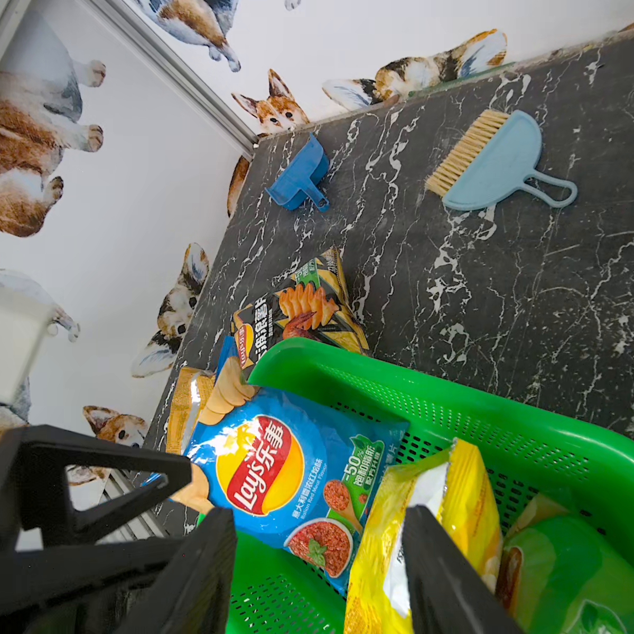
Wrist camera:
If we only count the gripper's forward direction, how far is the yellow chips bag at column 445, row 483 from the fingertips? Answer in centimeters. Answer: approx. 5.0 centimeters
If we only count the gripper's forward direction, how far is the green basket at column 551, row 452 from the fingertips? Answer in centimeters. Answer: approx. 11.7 centimeters
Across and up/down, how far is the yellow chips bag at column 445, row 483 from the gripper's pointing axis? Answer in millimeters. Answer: right 55 millimeters, down 44 millimeters
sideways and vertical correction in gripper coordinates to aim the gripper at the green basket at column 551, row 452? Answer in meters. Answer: right 0.156 meters, down 0.094 meters
